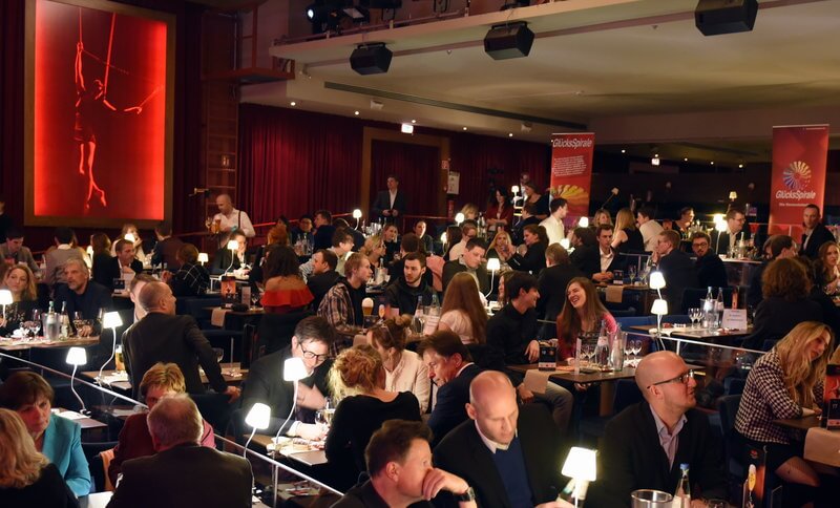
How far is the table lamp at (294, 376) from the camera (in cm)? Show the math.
Opposite edges: (289, 357), (280, 436)
Real size ≈ 35.9 cm
Apparent size = √((289 - 280)² + (436 - 357)²) = 80 px
Focal length ≈ 990 px
Distance = focal length · real size / apparent size = 990 · 35.9 / 80 = 444.3 cm
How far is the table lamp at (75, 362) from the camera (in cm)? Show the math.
Opposite edges: (80, 347), (80, 412)
Real size ≈ 35.6 cm
Apparent size = 412 - 347 = 65 px
Distance = focal length · real size / apparent size = 990 · 35.6 / 65 = 542.2 cm
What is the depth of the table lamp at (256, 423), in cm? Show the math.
Opposite edges: (267, 405), (242, 455)
Real size ≈ 23.3 cm
Apparent size = √((267 - 242)² + (455 - 405)²) = 56 px
Distance = focal length · real size / apparent size = 990 · 23.3 / 56 = 411.9 cm
